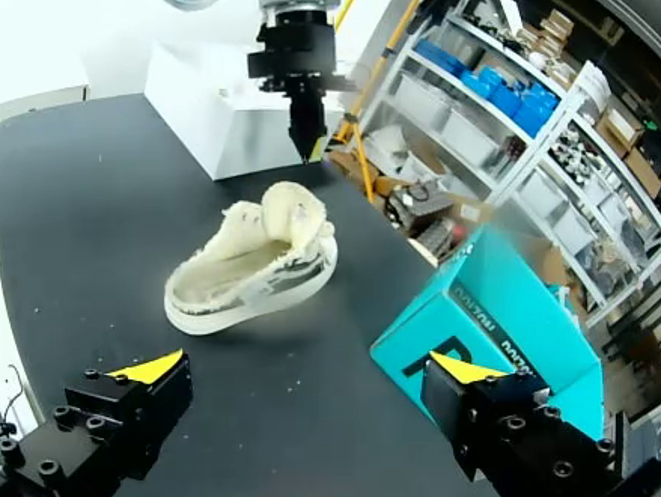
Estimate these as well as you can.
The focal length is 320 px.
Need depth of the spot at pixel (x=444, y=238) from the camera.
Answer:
Estimated at 74.8 inches.
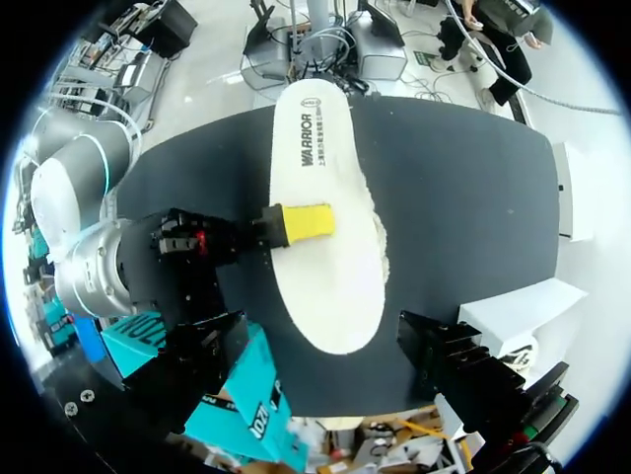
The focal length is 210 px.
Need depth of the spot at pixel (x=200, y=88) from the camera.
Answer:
Estimated at 37.9 inches.
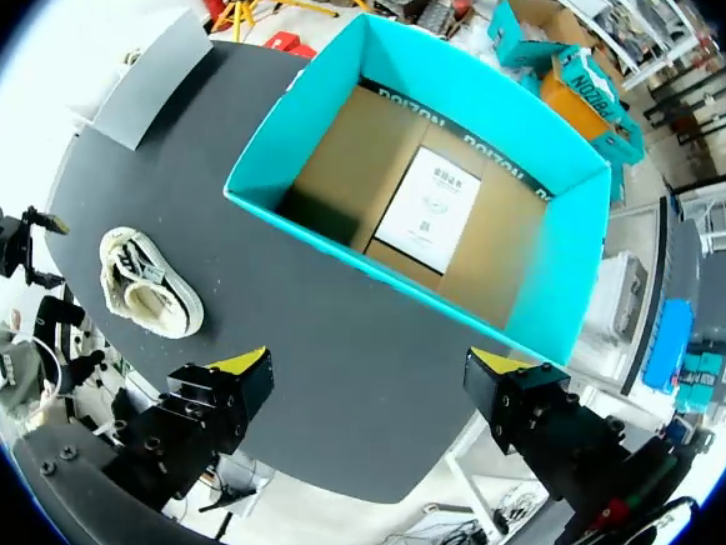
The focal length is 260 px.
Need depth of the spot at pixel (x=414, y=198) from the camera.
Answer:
Estimated at 14.4 inches.
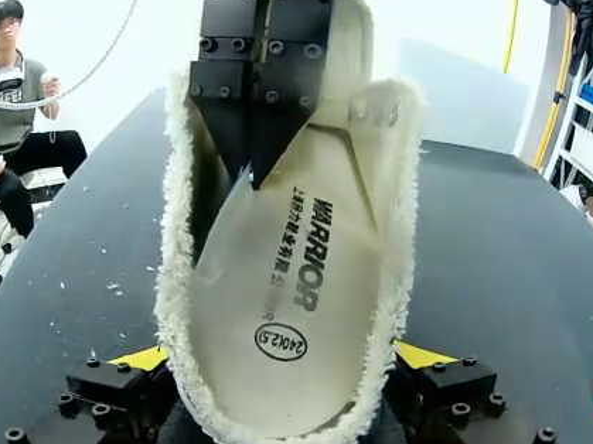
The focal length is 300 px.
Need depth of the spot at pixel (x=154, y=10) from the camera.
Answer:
Estimated at 41.0 inches.
